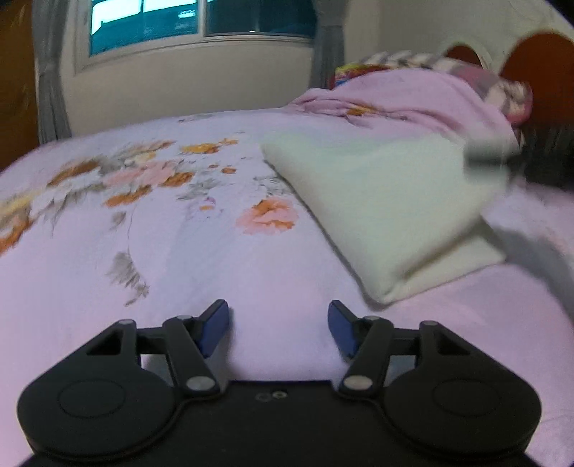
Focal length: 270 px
more distant: the surface at [497, 254] or the surface at [445, 130]: The surface at [445, 130]
lens-to-surface at [227, 222] distance: 216 millimetres
measured depth of the surface at [137, 139]: 535 millimetres
point-to-point distance the surface at [137, 139]–the surface at [444, 109]: 754 millimetres
the surface at [335, 32]-the surface at [444, 109] closer to camera: The surface at [444, 109]
the surface at [397, 336] camera range: 92 millimetres
